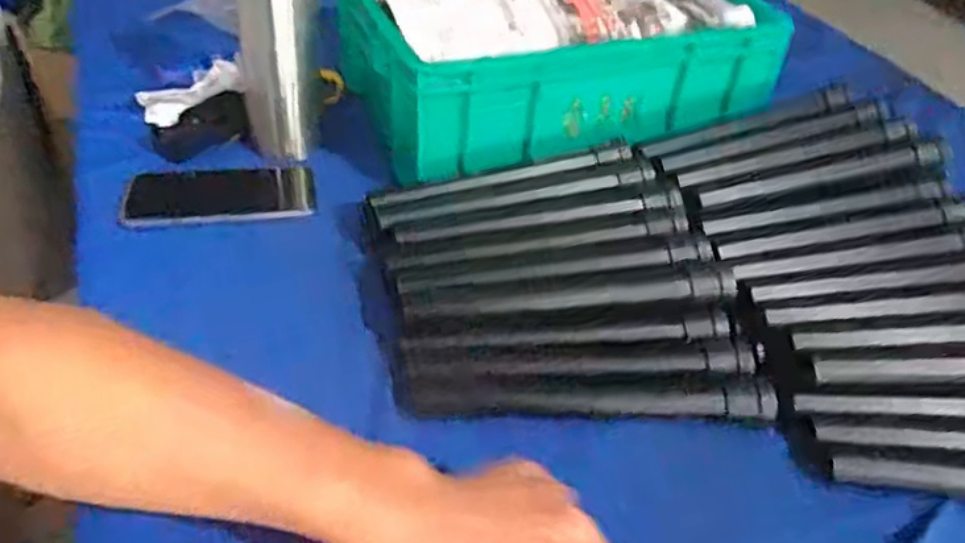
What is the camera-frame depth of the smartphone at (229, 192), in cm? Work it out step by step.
Edge pixels: (121, 200), (315, 190)
Actual size parallel to the image plane: about 17.5 cm
Size in pixels = sqrt((315 - 121)^2 + (200 - 190)^2) = 194 px
Focal length: about 810 px
Depth = focal length * actual size / size in pixels = 810 * 17.5 / 194 = 73.1 cm
